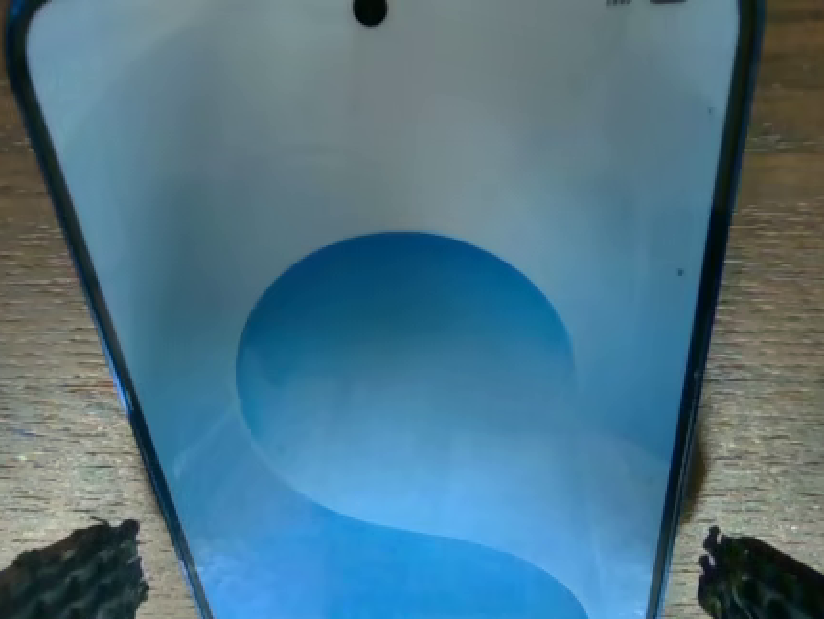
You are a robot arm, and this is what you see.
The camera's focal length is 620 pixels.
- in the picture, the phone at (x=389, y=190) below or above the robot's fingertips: above
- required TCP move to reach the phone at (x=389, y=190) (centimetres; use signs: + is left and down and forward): +0.5, -5.6, +0.5
